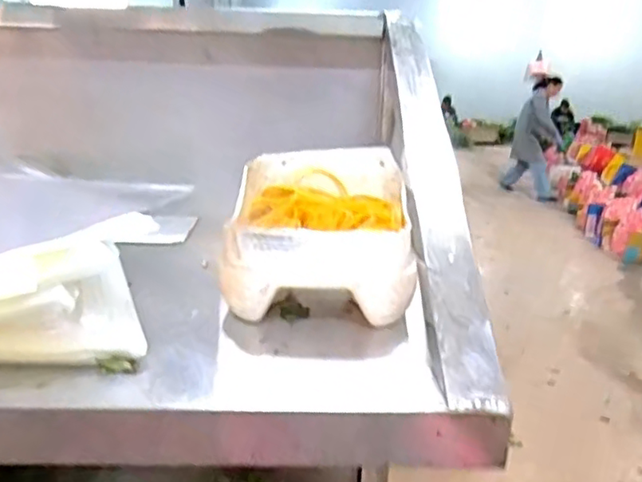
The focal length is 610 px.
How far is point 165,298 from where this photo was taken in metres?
0.513

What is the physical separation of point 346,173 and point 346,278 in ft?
0.556

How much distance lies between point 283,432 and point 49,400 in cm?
13.6

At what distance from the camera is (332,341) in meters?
0.446

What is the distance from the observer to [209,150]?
2.998 ft

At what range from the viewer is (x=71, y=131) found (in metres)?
0.810

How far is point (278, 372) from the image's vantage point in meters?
0.397

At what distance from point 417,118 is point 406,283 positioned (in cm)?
18.1

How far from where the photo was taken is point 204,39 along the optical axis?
799 millimetres

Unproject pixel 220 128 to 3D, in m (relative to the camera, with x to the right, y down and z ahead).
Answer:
(-0.148, -0.167, 0.902)

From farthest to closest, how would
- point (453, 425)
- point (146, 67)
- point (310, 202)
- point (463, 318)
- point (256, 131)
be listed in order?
point (256, 131), point (146, 67), point (310, 202), point (463, 318), point (453, 425)

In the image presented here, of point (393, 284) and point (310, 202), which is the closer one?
point (393, 284)

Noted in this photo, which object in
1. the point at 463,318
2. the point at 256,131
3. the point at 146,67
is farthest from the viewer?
the point at 256,131

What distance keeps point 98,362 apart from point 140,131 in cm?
53.8

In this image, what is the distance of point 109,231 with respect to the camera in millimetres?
421

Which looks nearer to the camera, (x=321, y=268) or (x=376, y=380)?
(x=376, y=380)

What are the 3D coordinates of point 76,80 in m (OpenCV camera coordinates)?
(-0.317, -0.208, 0.790)

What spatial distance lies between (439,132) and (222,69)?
44.0 centimetres

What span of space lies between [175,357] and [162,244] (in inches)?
10.53

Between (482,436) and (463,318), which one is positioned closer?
(482,436)

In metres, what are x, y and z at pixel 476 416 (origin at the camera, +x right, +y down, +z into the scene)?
(0.092, 0.104, 0.362)

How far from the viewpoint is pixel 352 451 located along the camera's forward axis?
1.195 feet

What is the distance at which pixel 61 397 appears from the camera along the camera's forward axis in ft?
1.166
